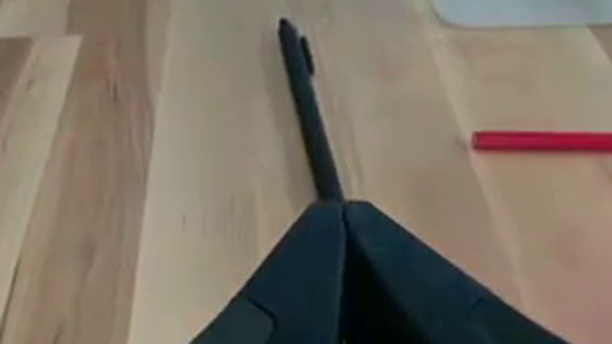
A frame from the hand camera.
1. Estimate depth: the spot at x=339, y=268. In cm, please. Answer in a sentence.
The spot at x=339, y=268 sits about 8.3 centimetres away.
2. How much farther into the scene does the spot at x=337, y=5 lie than the spot at x=567, y=288? In cm, please. Answer in a sentence.
It's 13.2 centimetres farther away.
3. Can you tell how far the spot at x=41, y=7 is from the camera? In cm, please. Tell me briefly.
Somewhere near 38.9 centimetres.
